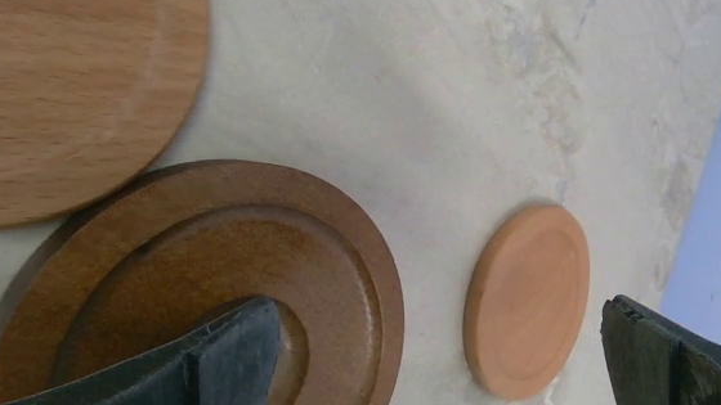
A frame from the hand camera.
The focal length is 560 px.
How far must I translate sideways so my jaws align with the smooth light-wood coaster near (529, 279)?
Right 0.04 m
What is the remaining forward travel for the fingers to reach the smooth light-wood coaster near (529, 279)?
0.06 m
